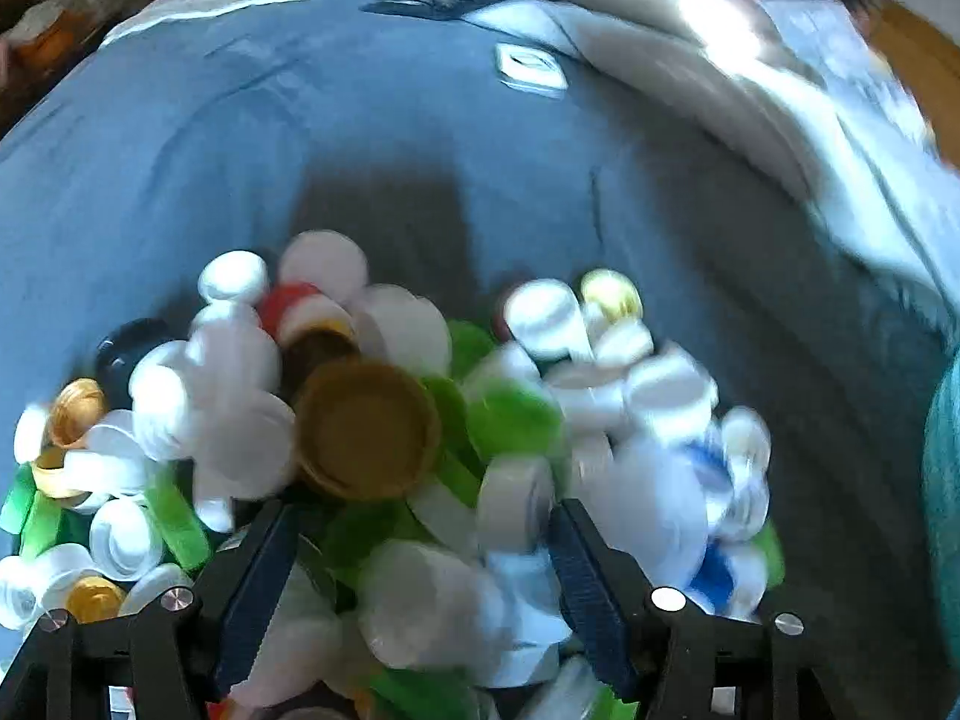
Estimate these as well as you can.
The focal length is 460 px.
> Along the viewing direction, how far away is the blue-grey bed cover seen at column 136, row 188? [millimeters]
about 227 millimeters
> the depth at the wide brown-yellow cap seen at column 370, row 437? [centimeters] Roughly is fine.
about 12 centimeters
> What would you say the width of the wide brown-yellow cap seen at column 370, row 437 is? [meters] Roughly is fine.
about 0.04 meters
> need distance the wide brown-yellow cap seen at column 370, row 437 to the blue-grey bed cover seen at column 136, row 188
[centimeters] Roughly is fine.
about 24 centimeters
